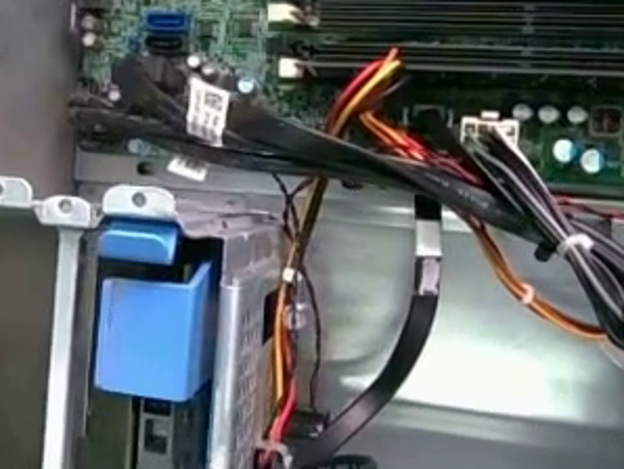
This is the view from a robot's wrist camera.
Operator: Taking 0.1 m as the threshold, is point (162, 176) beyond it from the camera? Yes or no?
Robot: yes
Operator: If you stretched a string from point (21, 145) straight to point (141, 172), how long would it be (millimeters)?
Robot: Best guess: 62 mm.
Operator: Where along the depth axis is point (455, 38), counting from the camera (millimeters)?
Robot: Somewhere near 311 mm.
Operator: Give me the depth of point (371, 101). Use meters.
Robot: I'd estimate 0.260 m.
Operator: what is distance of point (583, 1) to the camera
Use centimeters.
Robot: 30.4 cm, roughly.
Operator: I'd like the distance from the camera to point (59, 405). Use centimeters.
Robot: I'd say 19.4 cm.
